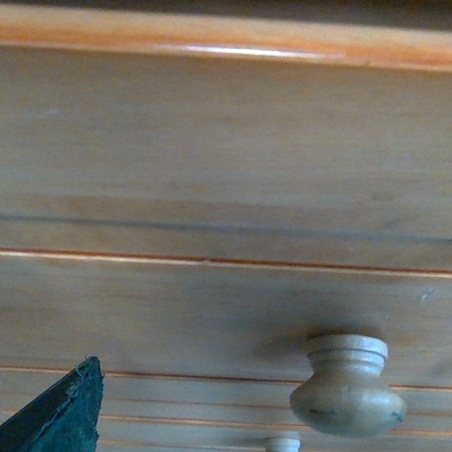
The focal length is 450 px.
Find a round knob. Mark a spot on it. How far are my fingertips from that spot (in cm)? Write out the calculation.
Where the fingertips would meet: at (279, 369), depth ≈ 10.0 cm
Round knob: at (345, 385), depth ≈ 9.1 cm
Forward = object depth - fingertip depth = 9.1 - 10.0 = -0.9 cm
Right of the fingertips ≈ 1.3 cm
Down from the fingertips ≈ 0.1 cm
Straight-line distance = sqrt(forward^2 + right^2 + down^2) = sqrt((-0.9)^2 + 1.3^2 + 0.1^2) = 1.6 cm
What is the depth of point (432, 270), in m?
0.077
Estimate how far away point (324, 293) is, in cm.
8.5
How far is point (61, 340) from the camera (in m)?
0.113
